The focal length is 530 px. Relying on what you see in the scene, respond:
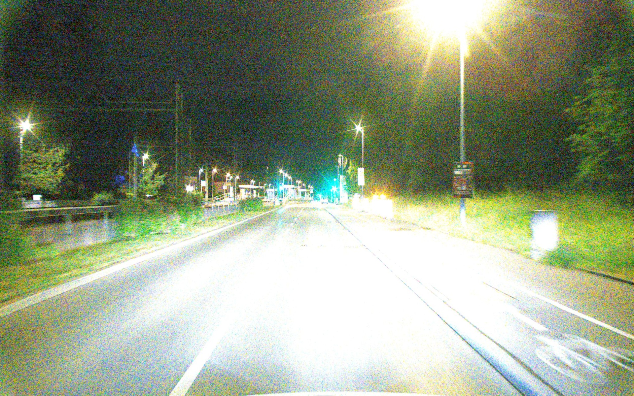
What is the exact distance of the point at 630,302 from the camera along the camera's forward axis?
718 cm

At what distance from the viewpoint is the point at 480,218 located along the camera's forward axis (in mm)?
18303

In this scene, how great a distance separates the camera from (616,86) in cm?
1583

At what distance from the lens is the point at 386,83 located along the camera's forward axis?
6970 cm

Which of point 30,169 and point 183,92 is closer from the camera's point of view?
point 183,92

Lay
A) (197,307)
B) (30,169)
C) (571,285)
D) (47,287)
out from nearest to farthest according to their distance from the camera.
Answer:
1. (197,307)
2. (47,287)
3. (571,285)
4. (30,169)

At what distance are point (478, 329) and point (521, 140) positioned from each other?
27.3m

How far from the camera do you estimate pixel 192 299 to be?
7.87 meters

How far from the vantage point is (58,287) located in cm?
789

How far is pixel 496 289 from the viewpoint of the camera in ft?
27.5

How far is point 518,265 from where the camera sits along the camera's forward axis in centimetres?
1092

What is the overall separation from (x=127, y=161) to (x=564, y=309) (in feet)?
181

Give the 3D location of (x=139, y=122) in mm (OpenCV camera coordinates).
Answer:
(-21156, -8009, 61602)

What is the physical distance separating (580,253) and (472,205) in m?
12.0

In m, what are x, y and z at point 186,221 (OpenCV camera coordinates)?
(-5.15, 0.95, 20.27)

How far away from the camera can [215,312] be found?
7.00 meters

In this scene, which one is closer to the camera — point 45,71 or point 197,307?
point 197,307

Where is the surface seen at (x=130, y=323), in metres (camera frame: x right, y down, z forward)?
(-2.26, 1.45, 6.28)

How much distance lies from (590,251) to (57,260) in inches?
416

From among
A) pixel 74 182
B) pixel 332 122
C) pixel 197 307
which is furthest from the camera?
pixel 332 122

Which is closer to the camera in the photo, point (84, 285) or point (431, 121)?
point (84, 285)

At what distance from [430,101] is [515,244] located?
32931 millimetres

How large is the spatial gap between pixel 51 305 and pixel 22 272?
254 centimetres
